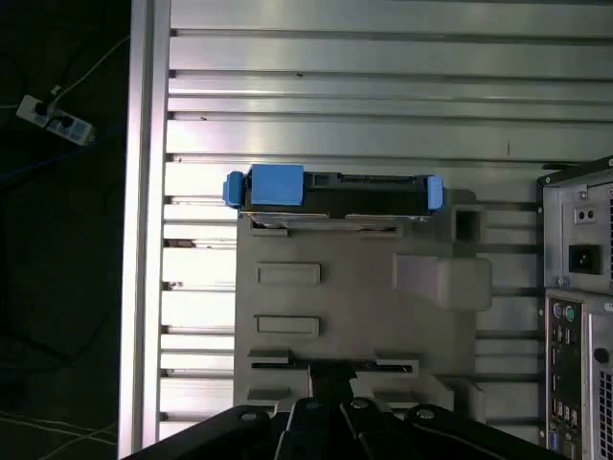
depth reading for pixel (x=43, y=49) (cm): 119.3
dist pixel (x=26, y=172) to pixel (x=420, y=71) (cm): 127.9
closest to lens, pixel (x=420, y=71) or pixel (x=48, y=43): pixel (x=420, y=71)
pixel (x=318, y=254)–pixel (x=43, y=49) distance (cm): 134.0
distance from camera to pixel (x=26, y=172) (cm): 117.7
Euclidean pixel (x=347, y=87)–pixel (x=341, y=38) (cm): 4.8
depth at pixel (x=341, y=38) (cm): 35.9
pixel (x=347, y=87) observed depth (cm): 35.7
